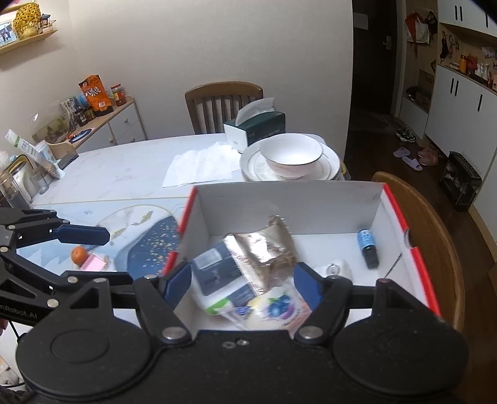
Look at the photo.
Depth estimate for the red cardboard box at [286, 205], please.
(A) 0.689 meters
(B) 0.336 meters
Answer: (B) 0.336 meters
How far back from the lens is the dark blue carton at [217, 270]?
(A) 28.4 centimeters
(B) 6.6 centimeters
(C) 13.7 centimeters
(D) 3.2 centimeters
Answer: (A) 28.4 centimeters
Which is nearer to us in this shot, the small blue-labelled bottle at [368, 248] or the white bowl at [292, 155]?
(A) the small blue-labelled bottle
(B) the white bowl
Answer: (A) the small blue-labelled bottle
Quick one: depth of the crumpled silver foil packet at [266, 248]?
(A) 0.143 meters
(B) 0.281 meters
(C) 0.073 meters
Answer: (B) 0.281 meters
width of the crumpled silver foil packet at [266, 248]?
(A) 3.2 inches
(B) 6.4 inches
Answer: (A) 3.2 inches
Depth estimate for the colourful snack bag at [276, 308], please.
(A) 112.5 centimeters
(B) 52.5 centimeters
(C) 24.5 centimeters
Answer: (C) 24.5 centimeters
